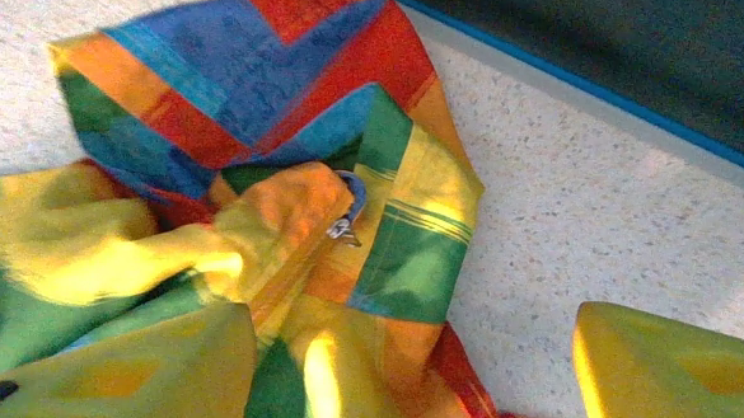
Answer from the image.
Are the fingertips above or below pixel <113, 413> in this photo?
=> above
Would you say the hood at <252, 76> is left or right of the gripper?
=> left
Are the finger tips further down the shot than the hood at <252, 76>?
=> yes
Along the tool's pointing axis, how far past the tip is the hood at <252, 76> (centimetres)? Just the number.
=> 22.0
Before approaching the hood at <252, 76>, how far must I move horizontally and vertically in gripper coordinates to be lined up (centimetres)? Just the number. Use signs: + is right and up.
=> (-9.6, -2.5)
